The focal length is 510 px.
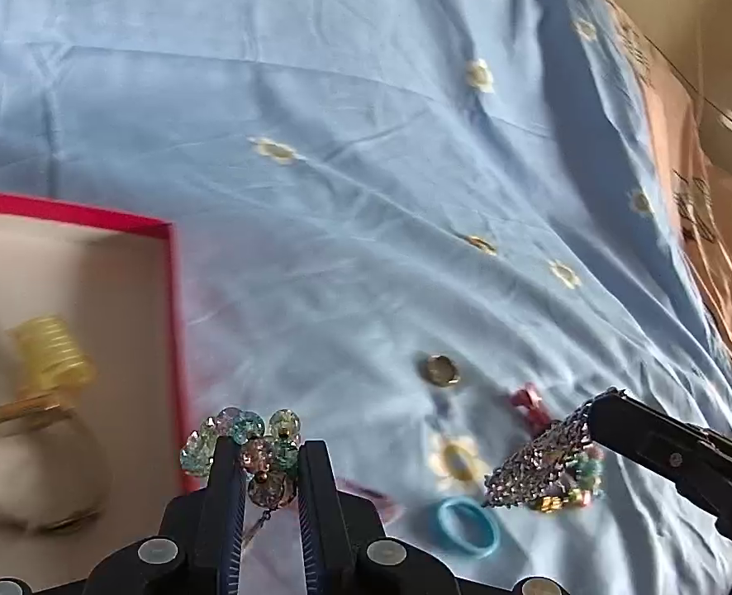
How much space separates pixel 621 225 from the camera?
0.69 m

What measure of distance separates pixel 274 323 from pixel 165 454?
0.12 m

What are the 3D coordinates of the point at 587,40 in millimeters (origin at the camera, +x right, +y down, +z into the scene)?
(386, -420, 714)

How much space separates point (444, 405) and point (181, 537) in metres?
0.26

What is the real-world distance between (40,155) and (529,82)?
65.5 centimetres

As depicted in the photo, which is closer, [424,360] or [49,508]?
[49,508]

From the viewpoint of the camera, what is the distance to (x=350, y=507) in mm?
95

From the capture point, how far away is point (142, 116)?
388 mm

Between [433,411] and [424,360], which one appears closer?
[433,411]

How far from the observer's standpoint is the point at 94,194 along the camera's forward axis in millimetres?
305

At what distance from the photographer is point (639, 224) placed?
68.9 cm

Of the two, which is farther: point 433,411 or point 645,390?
point 645,390

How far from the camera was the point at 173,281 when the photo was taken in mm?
259

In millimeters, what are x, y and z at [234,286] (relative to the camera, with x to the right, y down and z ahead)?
(-83, -7, 316)

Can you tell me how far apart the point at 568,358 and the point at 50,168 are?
433mm

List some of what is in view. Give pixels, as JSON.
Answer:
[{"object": "crystal bead bracelet", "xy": [248, 436]}]

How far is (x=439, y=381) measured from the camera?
13.14 inches

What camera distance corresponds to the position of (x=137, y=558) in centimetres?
6.9
